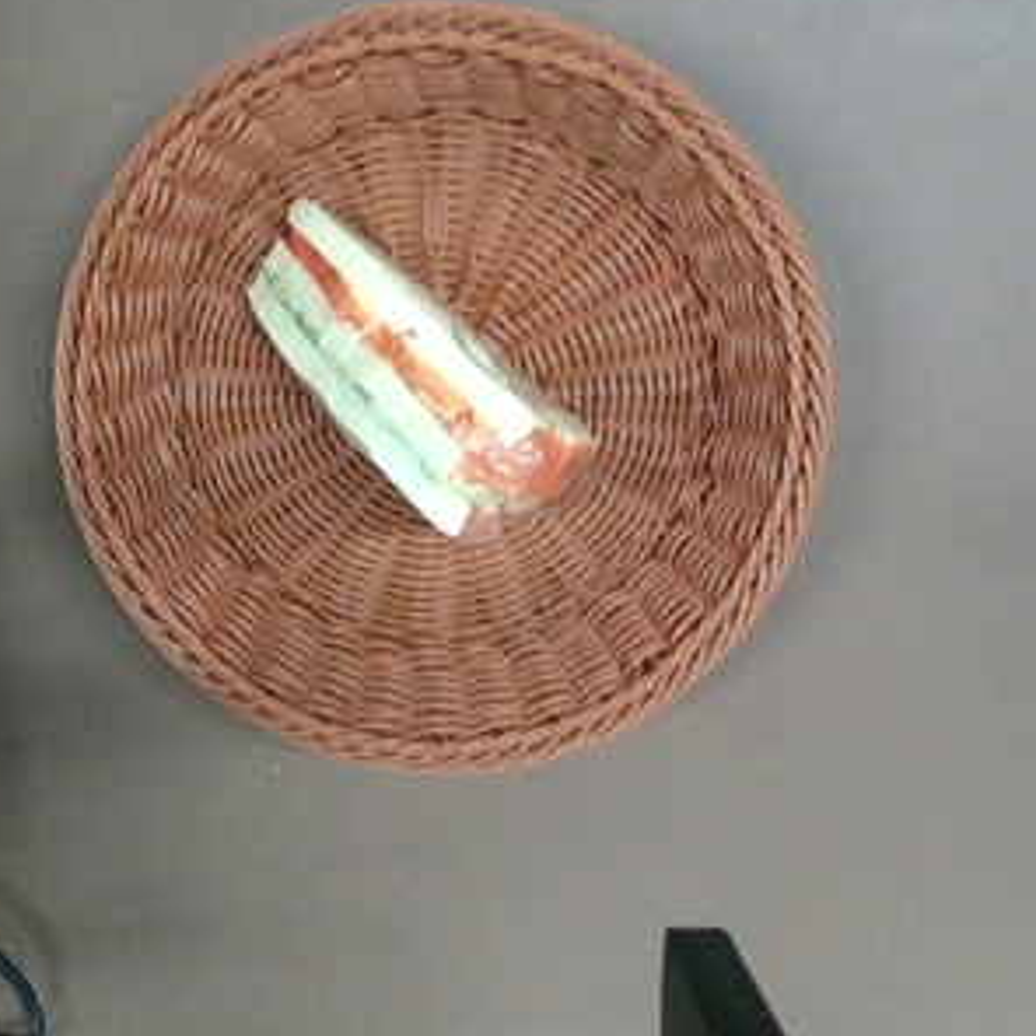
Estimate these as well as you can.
Claim one says the basket @ (659, 243) is the smaller object; claim two says the sandwich is the smaller object. Which is wrong, claim two or claim one?
claim one
If someone claimed the basket @ (659, 243) is smaller than the sandwich, would they be in error?
yes
